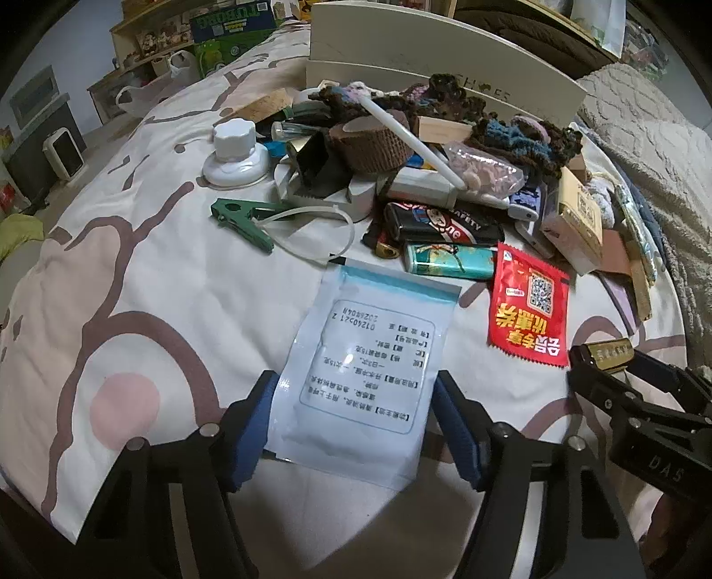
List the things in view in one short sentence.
There is a pale blue sachet, a red packet, a green clip, a teal cylinder, a white knobbed object, a roll of brown tape, a white box and a black gripper.

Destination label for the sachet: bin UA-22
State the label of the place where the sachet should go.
Bin UA-22

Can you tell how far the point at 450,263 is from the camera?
13.8 cm

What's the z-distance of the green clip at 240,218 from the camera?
13.6 cm

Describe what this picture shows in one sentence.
A black two-fingered gripper is around a pale blue sachet on a patterned white cloth, with a pile of small household items behind it.

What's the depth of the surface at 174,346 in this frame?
10.7 cm

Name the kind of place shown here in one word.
Bedroom

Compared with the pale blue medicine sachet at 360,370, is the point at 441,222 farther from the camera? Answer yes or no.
yes

